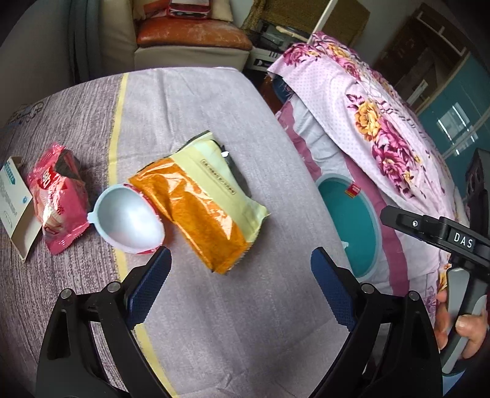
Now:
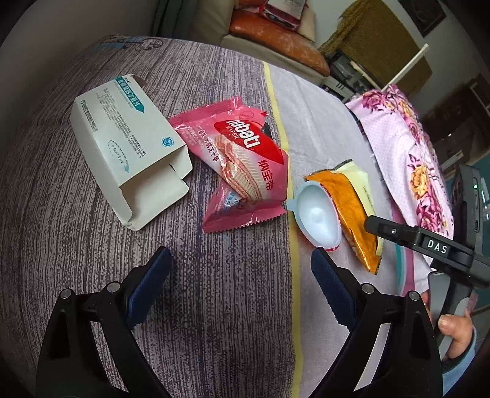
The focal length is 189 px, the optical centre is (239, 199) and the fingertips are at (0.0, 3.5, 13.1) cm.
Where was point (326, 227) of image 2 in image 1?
[143, 227]
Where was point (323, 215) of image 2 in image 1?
[137, 215]
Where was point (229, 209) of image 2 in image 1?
[49, 236]
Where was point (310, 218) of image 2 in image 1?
[117, 223]
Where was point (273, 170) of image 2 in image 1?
[60, 197]
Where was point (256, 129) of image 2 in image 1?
[51, 169]
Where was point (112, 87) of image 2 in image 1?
[2, 172]
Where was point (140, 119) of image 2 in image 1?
[13, 190]
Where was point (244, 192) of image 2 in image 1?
[44, 222]
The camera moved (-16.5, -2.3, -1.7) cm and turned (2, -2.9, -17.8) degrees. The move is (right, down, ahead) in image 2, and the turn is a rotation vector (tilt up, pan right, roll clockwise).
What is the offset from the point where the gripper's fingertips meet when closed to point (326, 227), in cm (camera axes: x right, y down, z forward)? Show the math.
Match in image 1: (143, 227)
Lens distortion: too large to triangulate
Depth ~ 17.1 cm
Right of the camera ~ 8.5 cm
Down from the camera ~ 2.8 cm
Offset = (right, down, depth) - fingertips = (8.5, 2.8, 17.1) - (0.0, 3.5, 13.1) = (8.5, -0.7, 4.0) cm
Between the fingers? no
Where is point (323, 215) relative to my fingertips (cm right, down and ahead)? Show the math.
Match in image 1: (137, 215)
Lens distortion: too large to triangulate
Depth ~ 17.2 cm
Right of the camera ~ 8.3 cm
Down from the camera ~ 1.6 cm
Offset = (right, down, depth) - fingertips = (8.3, 1.6, 17.2) - (0.0, 3.5, 13.1) = (8.3, -1.9, 4.1) cm
Between the fingers? no
